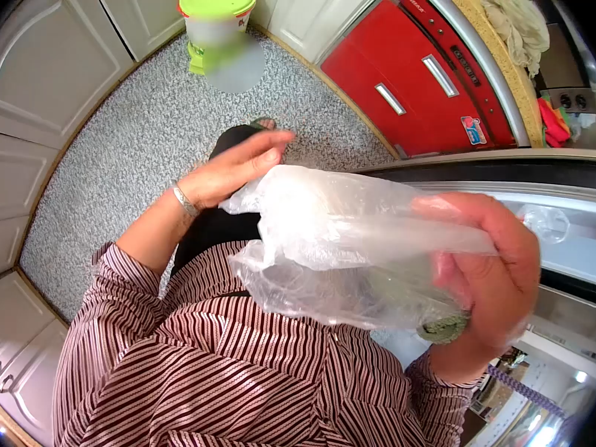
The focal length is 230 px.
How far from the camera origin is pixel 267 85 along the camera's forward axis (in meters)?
0.832

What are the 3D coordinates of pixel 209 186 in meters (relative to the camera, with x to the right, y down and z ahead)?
(-0.106, -0.045, 0.258)

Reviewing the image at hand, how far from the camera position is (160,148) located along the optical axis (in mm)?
742

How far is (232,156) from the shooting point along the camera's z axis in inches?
10.67

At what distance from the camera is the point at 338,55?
2.236ft

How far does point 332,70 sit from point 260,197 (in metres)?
0.802

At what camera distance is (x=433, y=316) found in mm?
129

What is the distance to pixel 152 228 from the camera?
0.808 feet

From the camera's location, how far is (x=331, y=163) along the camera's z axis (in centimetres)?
95.1

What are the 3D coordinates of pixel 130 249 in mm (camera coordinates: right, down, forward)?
(-214, 34, 236)

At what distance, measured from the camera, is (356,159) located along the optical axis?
0.987 meters

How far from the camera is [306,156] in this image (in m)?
0.922

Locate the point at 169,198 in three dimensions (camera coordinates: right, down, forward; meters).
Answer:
(-0.160, -0.032, 0.255)
